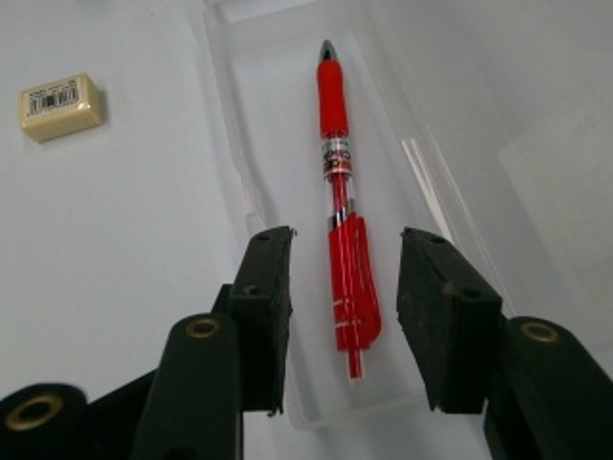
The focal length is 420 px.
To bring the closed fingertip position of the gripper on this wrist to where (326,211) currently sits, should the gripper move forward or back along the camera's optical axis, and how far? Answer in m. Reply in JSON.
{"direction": "forward", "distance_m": 0.056}

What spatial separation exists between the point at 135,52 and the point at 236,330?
0.641 ft

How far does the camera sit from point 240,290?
0.250ft

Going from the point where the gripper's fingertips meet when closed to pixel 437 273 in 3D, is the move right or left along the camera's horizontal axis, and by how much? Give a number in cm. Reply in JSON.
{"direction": "right", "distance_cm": 1.7}

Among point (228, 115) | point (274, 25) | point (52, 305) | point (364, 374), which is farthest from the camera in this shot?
point (274, 25)

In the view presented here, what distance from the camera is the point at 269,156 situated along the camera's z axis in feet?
0.596

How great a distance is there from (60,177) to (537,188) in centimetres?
19.1

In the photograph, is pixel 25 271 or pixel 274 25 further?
pixel 274 25

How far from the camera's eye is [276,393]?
0.080 meters

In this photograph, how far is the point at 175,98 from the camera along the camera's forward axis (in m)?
0.199

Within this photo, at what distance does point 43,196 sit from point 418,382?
175 mm

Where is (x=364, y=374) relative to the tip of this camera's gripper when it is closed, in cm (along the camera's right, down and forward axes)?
(1.2, 4.3, 3.1)

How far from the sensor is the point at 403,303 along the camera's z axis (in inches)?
3.86

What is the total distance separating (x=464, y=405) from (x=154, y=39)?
8.65 inches

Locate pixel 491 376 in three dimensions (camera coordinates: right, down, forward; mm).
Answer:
(32, 26, 72)

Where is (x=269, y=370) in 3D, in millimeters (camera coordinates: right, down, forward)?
(-7, 26, 77)

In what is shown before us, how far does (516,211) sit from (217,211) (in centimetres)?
12.0

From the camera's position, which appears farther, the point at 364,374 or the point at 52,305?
the point at 52,305

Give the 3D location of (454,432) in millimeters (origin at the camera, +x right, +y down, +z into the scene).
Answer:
(49, 66, 136)

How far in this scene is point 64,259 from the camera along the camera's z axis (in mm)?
172

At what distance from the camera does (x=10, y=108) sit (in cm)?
20.6

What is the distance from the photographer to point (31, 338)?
0.160 metres

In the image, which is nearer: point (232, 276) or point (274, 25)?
point (232, 276)

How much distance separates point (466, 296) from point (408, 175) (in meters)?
0.106

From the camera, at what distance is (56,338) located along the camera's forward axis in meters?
0.159

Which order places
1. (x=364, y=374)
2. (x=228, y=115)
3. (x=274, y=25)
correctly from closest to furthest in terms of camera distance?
(x=364, y=374) → (x=228, y=115) → (x=274, y=25)

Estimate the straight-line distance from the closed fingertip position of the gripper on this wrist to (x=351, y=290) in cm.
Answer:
3.8
